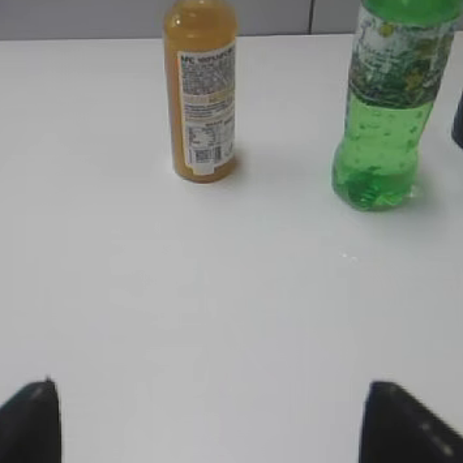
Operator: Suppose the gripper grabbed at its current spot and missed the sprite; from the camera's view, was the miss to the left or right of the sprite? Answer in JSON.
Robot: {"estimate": "left"}
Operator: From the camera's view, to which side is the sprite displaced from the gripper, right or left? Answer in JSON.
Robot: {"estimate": "right"}
